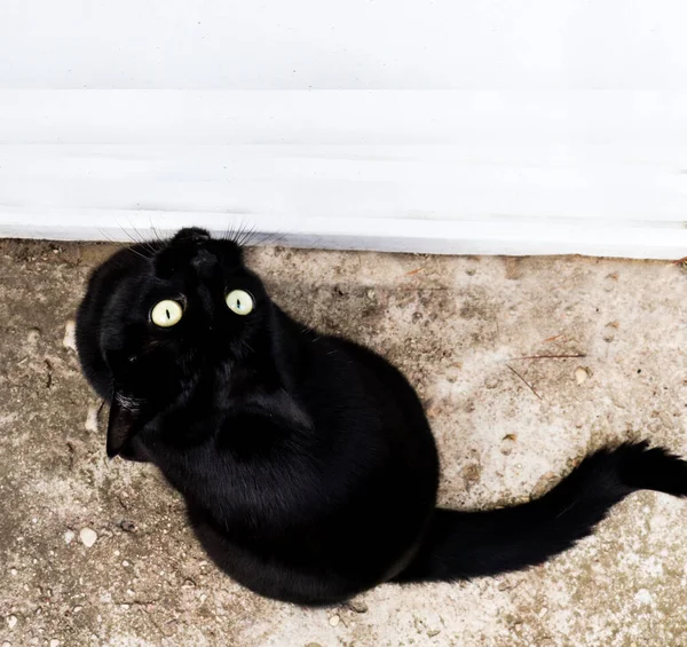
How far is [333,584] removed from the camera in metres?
1.54

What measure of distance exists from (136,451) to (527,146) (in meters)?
1.47

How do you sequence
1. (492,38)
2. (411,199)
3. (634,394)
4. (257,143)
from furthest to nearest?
(634,394) → (411,199) → (257,143) → (492,38)

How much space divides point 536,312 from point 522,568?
89 centimetres

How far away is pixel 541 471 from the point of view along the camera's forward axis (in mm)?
1988

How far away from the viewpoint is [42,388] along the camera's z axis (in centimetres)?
204

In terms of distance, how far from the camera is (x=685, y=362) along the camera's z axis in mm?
1994

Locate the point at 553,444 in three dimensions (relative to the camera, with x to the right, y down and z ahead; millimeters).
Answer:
(768, 444, 1995)

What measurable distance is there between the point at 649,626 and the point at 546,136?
5.84ft

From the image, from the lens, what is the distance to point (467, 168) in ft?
4.72

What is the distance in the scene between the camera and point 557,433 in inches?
78.7

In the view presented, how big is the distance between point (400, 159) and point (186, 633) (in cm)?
182

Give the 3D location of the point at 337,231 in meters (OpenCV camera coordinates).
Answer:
(-0.02, -0.32, 1.88)

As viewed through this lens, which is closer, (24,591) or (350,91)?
(350,91)

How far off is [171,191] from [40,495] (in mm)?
1266

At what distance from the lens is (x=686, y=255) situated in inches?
76.9

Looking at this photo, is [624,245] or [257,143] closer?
[257,143]

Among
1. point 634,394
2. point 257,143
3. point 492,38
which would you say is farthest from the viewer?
point 634,394

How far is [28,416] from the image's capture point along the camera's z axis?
6.69 ft

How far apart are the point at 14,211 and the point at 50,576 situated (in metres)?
1.32

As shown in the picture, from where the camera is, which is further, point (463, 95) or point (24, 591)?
point (24, 591)

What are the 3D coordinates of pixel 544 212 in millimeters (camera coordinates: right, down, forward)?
(608, -336, 1650)

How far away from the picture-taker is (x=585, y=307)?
2020mm
